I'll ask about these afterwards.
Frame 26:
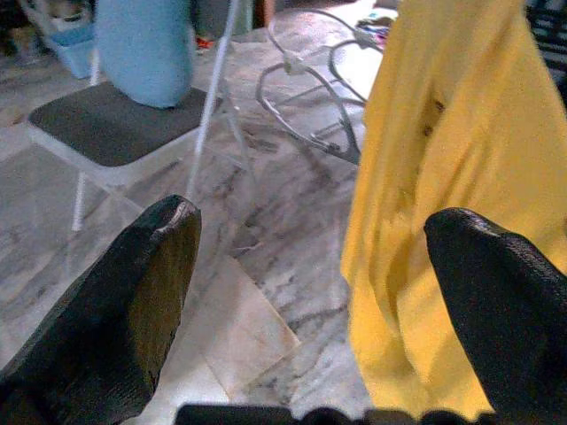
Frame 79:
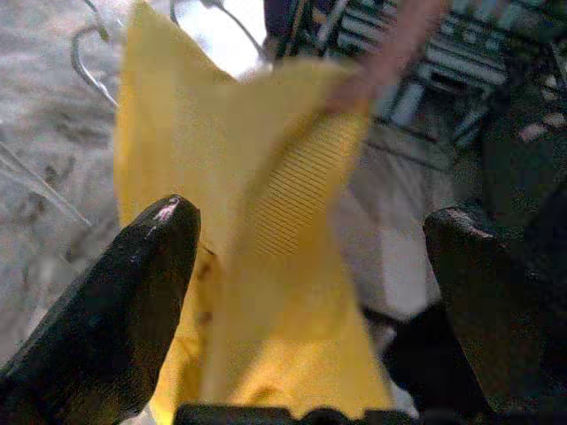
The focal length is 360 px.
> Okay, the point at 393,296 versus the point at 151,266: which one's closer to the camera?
In the comparison between the point at 393,296 and the point at 151,266, the closer to the camera is the point at 151,266.
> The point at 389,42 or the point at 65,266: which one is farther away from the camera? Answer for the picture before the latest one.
Comparing the point at 65,266 and the point at 389,42, the more distant object is the point at 65,266.
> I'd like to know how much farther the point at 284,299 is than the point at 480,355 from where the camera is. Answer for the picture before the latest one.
The range offset of the point at 284,299 beyond the point at 480,355 is 86.3 cm.
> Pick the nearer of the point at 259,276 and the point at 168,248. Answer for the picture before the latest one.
Depth-wise, of the point at 259,276 and the point at 168,248, the nearer is the point at 168,248.
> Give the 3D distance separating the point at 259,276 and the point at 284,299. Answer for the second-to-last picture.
The distance separating the point at 259,276 and the point at 284,299 is roughly 9.5 cm.
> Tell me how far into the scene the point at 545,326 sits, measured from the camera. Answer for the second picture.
The z-distance from the camera to the point at 545,326 is 6.2 cm.
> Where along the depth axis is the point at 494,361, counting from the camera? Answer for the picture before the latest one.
The point at 494,361 sits 7.6 cm from the camera.
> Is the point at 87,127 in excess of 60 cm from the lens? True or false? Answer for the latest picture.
true
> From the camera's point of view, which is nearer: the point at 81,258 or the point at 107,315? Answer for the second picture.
Of the two, the point at 81,258 and the point at 107,315, the one nearest the camera is the point at 107,315.
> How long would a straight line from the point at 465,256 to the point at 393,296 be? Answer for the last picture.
Taking depth into account, the point at 465,256 and the point at 393,296 are 89.2 cm apart.
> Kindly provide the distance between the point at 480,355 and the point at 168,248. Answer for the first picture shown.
The straight-line distance between the point at 480,355 and the point at 168,248 is 7.3 cm.
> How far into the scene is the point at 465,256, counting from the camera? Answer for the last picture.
From the lens, the point at 465,256 is about 8.4 cm away.
